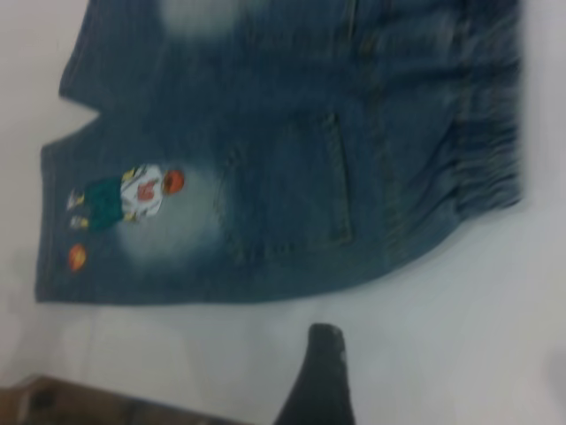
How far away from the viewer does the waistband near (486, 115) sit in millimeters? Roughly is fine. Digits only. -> 374
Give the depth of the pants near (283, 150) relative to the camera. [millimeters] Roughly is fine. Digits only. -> 467
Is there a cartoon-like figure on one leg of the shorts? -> Yes, one leg has a small cartoon-like figure on it.
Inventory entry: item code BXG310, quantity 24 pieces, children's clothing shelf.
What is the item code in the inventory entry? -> BXG310
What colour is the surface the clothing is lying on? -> White or pale grey
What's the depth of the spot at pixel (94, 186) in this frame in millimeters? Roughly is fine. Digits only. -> 590
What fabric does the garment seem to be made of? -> Denim
